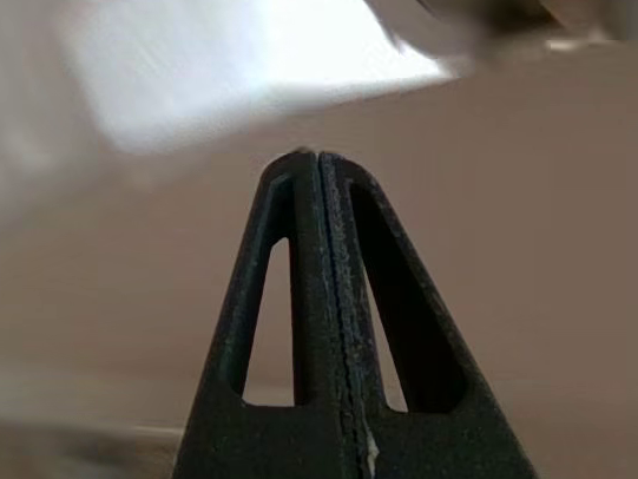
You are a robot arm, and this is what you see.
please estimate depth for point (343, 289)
10.0 centimeters

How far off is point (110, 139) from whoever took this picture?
53.8 centimeters

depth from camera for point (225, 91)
65.2 centimeters

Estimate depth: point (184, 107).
60.7 centimeters

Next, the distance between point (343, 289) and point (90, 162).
46.0 centimeters

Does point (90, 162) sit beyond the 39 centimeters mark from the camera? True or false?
True

